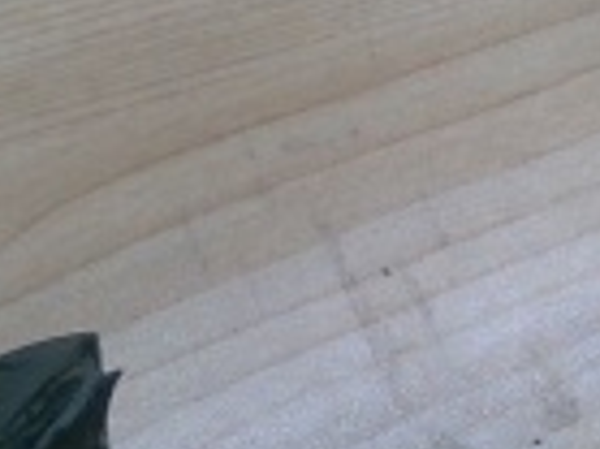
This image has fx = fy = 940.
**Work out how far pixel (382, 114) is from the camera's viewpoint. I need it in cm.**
~15.4 cm.

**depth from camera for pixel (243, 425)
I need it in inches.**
~5.1 in.

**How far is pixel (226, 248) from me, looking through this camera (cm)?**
~14.2 cm.

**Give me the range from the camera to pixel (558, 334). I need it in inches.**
~5.4 in.

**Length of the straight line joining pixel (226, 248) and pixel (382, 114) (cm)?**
~3.4 cm.

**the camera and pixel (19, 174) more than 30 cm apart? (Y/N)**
N.

